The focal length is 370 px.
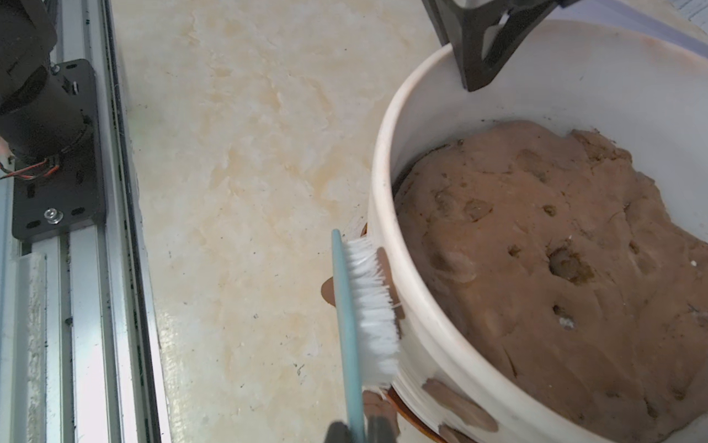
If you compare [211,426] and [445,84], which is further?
[211,426]

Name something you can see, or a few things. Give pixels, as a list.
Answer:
- brush (368,317)

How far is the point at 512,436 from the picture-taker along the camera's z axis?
12.3cm

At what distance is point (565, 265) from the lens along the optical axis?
193 mm

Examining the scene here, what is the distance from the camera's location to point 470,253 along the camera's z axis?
188 millimetres

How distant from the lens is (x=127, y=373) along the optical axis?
0.277m

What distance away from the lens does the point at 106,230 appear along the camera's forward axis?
32.9 cm

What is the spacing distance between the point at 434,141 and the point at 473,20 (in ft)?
0.282

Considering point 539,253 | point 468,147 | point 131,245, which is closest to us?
point 539,253

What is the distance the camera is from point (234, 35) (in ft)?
1.444

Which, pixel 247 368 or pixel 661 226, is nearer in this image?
pixel 661 226

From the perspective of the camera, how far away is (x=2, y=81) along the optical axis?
0.263 metres

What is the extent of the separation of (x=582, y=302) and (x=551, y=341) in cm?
2.6

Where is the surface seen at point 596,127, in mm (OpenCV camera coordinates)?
(152, -55, 232)

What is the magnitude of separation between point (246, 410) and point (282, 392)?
0.087 feet

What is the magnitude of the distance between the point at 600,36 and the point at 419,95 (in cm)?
11.2

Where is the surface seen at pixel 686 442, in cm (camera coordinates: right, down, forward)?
(13.6, 8.4, 15.4)

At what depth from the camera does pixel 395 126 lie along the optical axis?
16.2cm
